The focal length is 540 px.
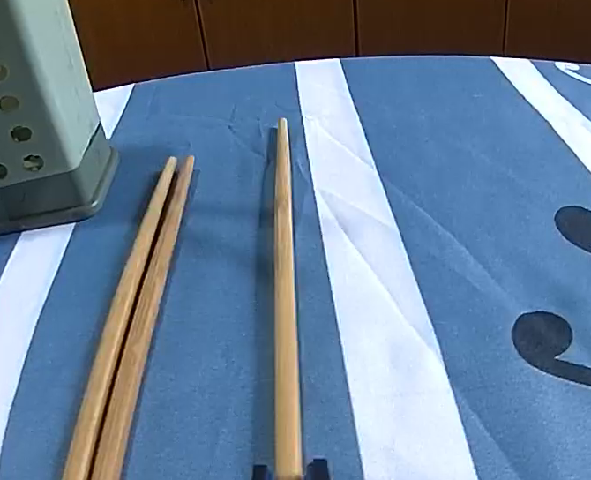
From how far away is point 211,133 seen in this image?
27.0cm

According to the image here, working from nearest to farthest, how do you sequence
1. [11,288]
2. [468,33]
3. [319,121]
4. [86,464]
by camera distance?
[86,464], [11,288], [319,121], [468,33]

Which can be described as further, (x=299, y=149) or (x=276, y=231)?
(x=299, y=149)

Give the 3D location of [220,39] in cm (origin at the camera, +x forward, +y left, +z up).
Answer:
(128.5, 18.2, 50.8)

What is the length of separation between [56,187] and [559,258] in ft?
0.662

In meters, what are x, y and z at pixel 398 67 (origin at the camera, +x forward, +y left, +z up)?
(0.327, -0.064, 0.111)

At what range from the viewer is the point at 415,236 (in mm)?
195

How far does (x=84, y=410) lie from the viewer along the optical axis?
0.457ft

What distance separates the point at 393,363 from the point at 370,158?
11.5cm

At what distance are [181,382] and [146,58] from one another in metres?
1.287

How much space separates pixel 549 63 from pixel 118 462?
36.2 cm

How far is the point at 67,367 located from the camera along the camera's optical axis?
0.158 meters

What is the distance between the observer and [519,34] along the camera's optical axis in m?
1.354

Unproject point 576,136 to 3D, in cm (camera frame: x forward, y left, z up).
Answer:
(25.7, -14.6, 6.1)

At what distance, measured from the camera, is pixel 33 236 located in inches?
8.62

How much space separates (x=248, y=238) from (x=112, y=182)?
0.282 feet

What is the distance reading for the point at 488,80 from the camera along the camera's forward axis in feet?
1.022

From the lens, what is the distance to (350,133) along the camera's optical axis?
0.260 m

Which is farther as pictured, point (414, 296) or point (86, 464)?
point (414, 296)

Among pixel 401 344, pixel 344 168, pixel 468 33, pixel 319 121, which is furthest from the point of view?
pixel 468 33

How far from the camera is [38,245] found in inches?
8.41

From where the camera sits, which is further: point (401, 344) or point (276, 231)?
point (276, 231)

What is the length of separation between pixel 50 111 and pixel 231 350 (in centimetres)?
12.0
